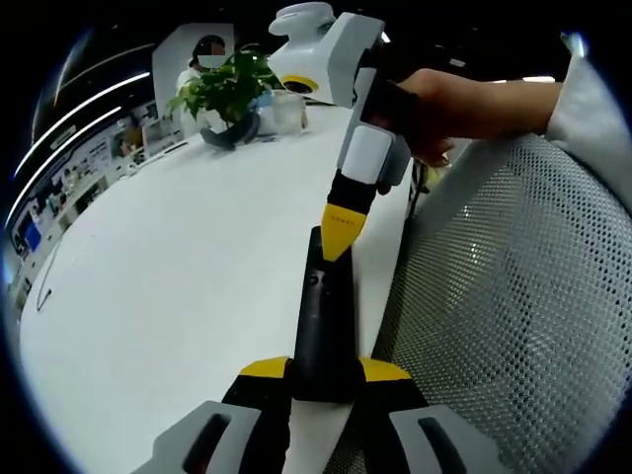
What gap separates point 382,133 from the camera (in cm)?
9.1

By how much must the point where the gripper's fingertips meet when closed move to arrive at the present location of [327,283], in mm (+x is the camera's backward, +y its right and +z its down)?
(-10, 3, -31)

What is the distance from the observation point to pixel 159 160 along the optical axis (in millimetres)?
559

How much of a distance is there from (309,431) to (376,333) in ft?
0.263

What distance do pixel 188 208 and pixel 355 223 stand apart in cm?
27.2

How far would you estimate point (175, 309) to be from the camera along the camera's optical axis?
0.482 ft

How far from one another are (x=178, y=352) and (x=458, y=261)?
223mm

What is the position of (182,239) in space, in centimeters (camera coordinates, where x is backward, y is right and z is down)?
(-21.4, -17.9, -1.8)

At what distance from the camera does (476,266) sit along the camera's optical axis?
0.111 m

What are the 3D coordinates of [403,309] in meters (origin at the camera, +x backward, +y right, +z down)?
(-0.162, 0.064, 0.046)

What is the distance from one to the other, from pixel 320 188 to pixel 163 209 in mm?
271

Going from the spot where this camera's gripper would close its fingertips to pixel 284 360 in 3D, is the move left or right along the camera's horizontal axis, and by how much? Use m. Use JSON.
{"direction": "left", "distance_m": 0.019}

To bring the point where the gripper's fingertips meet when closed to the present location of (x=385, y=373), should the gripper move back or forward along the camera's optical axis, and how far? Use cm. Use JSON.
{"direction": "back", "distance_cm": 4.2}

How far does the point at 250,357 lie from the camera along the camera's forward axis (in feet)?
0.407

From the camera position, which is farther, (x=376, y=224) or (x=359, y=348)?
(x=376, y=224)

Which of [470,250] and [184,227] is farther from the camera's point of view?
[184,227]

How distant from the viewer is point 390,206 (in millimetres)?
245

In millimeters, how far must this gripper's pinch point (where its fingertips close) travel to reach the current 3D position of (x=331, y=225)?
68

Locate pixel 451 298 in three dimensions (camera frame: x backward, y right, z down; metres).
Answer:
(-0.121, 0.084, 0.030)

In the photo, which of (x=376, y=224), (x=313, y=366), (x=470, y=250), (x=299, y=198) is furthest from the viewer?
(x=299, y=198)

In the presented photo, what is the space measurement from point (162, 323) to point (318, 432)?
155 millimetres

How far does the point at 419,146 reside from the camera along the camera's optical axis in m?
0.122

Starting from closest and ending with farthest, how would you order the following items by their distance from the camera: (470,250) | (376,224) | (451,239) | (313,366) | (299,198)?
(313,366), (470,250), (451,239), (376,224), (299,198)

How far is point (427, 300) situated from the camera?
0.463ft

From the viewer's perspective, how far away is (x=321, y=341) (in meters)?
0.108

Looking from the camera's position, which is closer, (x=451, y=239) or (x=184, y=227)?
(x=451, y=239)

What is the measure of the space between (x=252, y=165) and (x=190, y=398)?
38.2cm
